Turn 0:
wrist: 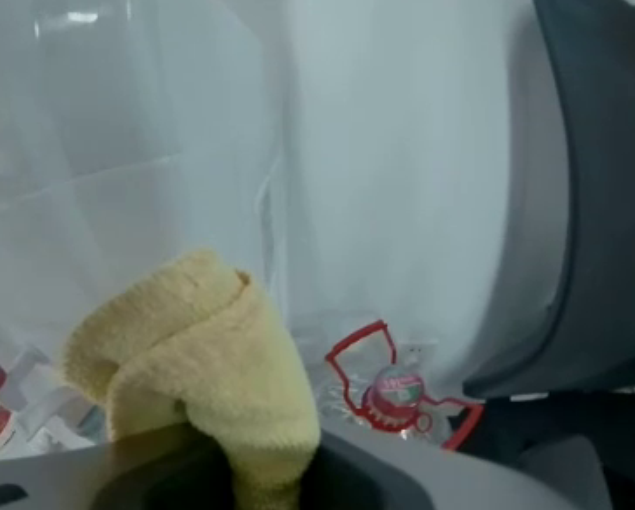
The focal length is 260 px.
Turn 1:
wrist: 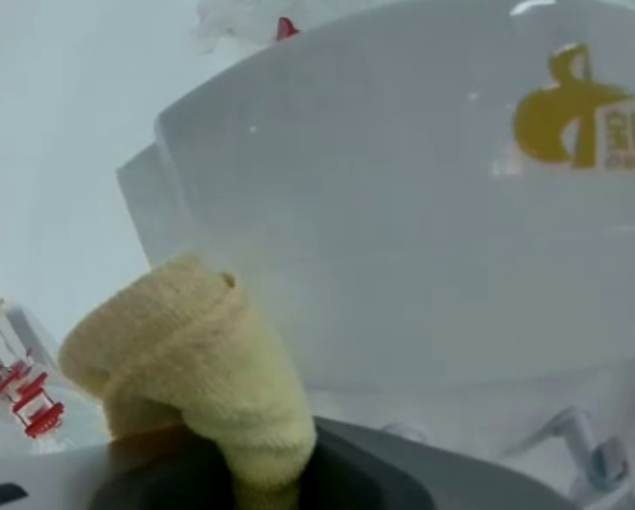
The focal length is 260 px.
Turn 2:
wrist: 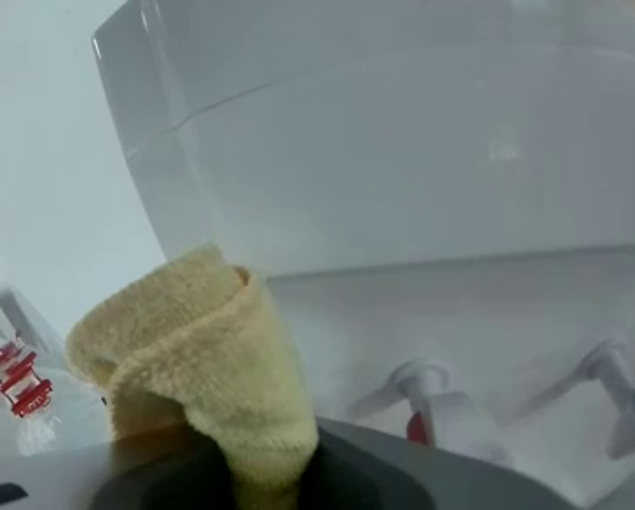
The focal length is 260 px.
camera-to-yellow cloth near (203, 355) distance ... 63 mm
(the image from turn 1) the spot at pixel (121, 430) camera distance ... 61 mm
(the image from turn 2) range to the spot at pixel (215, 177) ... 331 mm
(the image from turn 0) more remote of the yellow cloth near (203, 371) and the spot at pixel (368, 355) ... the spot at pixel (368, 355)
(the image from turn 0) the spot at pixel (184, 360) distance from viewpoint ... 63 mm
